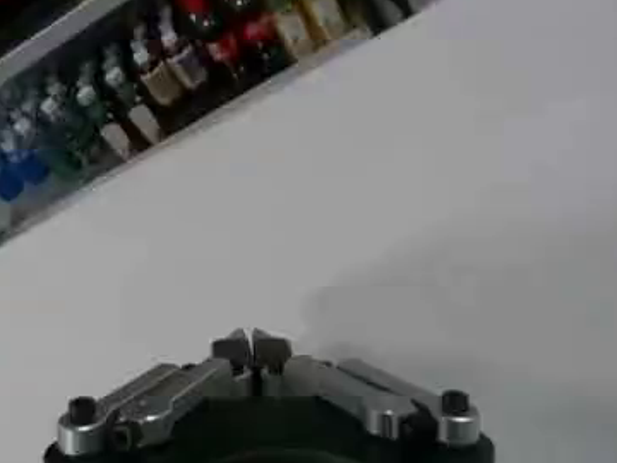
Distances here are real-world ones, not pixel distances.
spatial distance the spot at <203, 258> to the spot at <215, 102> ... 924 millimeters
camera distance the spot at <281, 314> minus the spot at <501, 424> ... 68 millimeters
direct distance the spot at <172, 16>–the spot at <281, 314> ... 1054 millimeters
the spot at <501, 424> / the spot at <31, 355> distance ... 263 millimeters
camera depth of the spot at <215, 102> ... 1183 millimeters
